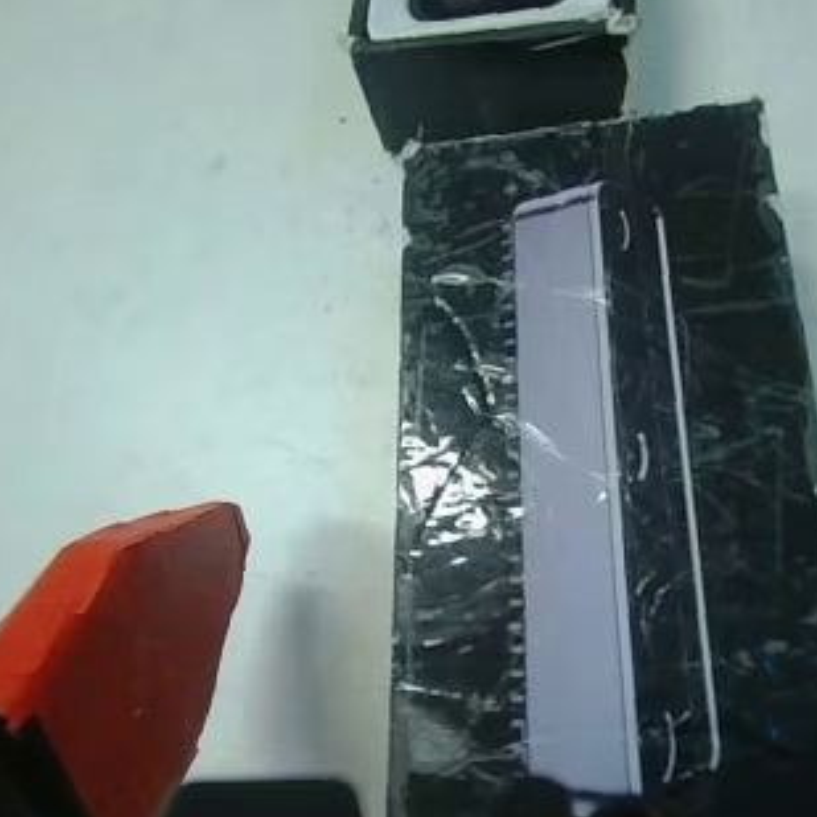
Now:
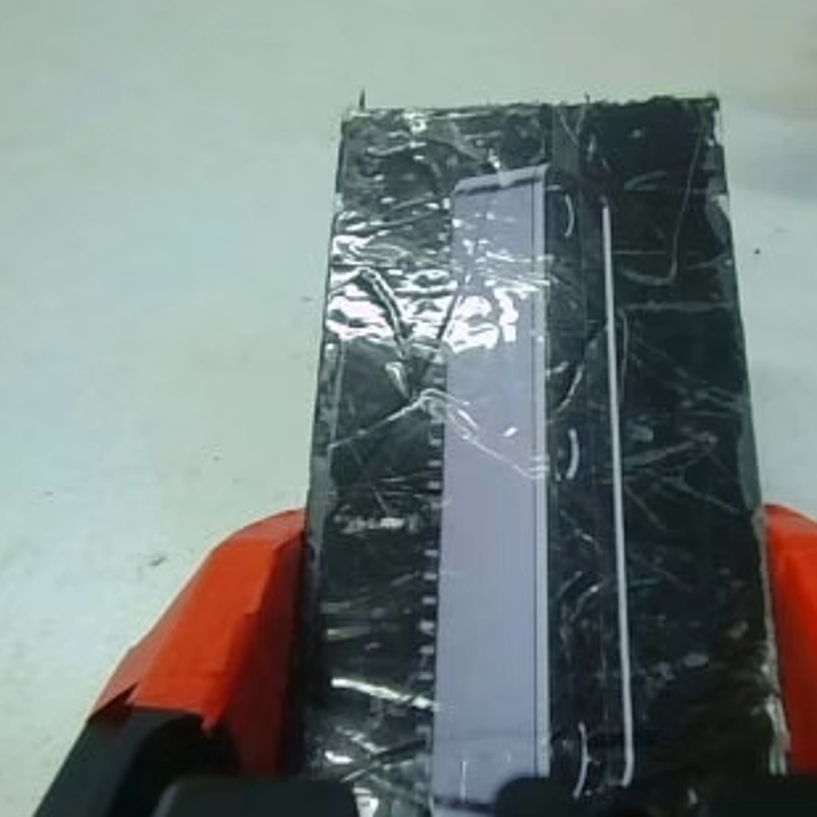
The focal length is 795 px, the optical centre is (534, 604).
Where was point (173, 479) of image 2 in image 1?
[227, 110]
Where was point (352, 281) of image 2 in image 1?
moved
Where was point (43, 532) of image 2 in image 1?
[140, 169]
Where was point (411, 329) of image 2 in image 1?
moved
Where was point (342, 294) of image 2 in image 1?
moved
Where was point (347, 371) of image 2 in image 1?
moved
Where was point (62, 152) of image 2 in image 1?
out of view
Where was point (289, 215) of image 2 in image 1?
out of view
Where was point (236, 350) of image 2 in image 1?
out of view
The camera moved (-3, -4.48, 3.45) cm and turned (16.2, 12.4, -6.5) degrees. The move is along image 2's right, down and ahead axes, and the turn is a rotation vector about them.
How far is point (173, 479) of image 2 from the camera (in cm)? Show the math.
Match in image 1: (227, 110)
Lens distortion: small
Without the rotation = (227, 110) rotated by (-16.2, -12.4, 6.5) degrees = (112, 311)
Shift in y = 311 − 479 = -168 px
Pixels from centre = 311 − 604 = -293 px
Depth = (focal length × move down − pixels from centre × move ahead) ÷ shift = (795 × (-4.48) − (-293) × 3.45) ÷ (-168) = (-3561.6 − (-1010.85)) ÷ (-168) = -2550.75 ÷ (-168) = 15.2 cm
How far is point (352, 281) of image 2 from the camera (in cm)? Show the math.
Match in image 1: it moved, so can't triangulate
Depth ≈ 12.3 cm
